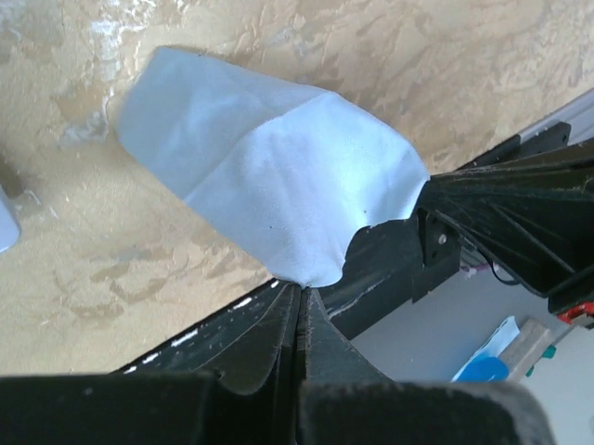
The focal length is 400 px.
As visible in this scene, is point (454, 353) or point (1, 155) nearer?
point (1, 155)

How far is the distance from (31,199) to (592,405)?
8.445ft

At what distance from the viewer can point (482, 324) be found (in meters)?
0.513

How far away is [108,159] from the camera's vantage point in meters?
0.191

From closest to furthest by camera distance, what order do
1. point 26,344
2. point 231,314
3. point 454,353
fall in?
1. point 26,344
2. point 231,314
3. point 454,353

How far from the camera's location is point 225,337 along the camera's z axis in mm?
283

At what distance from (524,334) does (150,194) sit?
1.963 ft

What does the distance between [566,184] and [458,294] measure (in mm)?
300

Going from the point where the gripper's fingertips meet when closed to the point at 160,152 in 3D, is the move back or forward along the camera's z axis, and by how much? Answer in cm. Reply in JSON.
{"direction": "forward", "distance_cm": 2.4}

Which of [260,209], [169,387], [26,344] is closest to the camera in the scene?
[169,387]

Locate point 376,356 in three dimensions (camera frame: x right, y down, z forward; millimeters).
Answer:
(82, 138, 404)

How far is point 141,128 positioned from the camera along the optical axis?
0.179m

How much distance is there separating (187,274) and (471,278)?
326mm

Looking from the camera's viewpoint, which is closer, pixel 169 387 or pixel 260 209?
pixel 169 387

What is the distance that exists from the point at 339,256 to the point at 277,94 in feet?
0.241

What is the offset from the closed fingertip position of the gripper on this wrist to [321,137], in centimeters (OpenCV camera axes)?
(0.9, -6.1, 1.8)

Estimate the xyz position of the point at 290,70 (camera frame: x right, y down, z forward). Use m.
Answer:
(-0.003, -0.082, 0.216)

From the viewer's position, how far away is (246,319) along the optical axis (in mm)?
285

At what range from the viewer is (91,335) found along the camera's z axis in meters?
0.232

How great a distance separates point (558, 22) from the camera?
1.031 ft

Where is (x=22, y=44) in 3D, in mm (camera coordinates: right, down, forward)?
(-103, -67, 156)

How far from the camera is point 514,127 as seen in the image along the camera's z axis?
1.157ft

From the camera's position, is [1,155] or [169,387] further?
[1,155]

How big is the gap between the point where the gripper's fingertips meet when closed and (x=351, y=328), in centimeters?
22.1

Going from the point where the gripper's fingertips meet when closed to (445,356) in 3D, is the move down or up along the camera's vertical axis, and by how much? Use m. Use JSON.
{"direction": "down", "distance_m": 0.148}

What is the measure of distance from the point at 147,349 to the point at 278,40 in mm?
201

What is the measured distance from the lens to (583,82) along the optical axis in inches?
14.86
